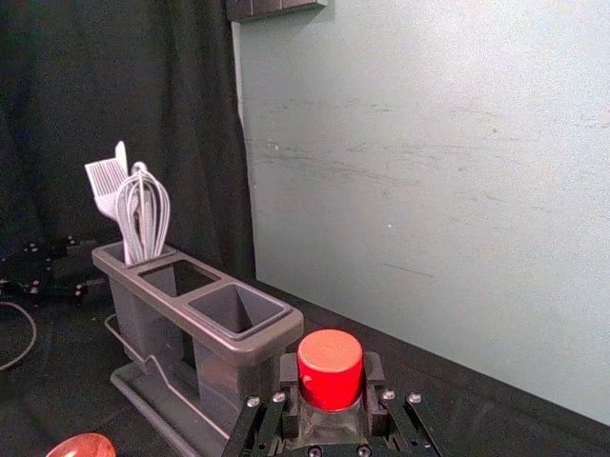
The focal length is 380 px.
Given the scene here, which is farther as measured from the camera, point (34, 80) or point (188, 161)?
point (188, 161)

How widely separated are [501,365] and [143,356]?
0.68 m

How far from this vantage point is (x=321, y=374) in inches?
5.47

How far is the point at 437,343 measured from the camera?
0.81 m

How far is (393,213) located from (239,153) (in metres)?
0.44

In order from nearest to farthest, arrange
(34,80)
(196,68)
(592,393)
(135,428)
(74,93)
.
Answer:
1. (135,428)
2. (592,393)
3. (34,80)
4. (74,93)
5. (196,68)

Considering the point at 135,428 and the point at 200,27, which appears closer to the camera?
the point at 135,428

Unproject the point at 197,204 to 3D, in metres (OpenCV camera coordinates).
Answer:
(-0.291, -0.069, 1.025)

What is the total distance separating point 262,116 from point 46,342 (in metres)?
0.68

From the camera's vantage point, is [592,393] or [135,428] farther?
[592,393]

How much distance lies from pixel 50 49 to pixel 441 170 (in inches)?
31.25

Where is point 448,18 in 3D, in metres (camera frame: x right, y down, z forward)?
(0.241, -0.354, 0.623)

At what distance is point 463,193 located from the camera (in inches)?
27.14

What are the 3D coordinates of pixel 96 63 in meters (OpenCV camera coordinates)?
(-0.438, -0.351, 0.784)

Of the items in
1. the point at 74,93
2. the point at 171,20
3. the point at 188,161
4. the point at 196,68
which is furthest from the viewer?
the point at 188,161

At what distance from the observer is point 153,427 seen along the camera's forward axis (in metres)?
0.36

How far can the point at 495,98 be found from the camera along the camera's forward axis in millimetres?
613

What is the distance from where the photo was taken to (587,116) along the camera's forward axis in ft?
1.78

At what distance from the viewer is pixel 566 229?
23.63 inches

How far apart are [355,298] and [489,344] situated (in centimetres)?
31.1

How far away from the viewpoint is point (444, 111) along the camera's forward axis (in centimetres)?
67.0

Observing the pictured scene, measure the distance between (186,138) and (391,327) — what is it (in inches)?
27.09

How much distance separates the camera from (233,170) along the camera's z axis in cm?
99.6
